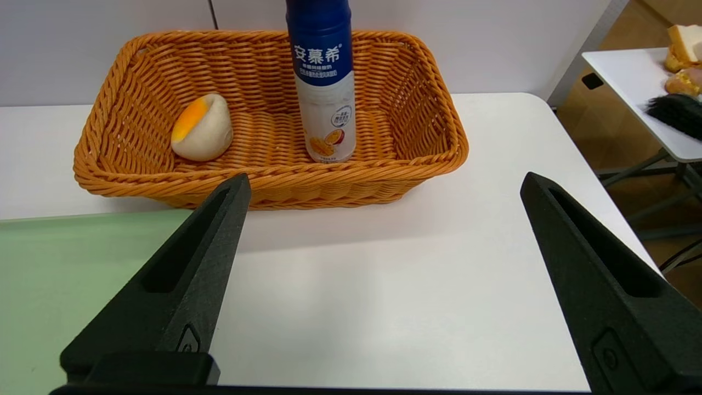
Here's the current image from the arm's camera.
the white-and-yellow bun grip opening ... 0.057 metres
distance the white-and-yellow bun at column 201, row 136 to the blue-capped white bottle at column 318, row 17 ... 0.165 metres
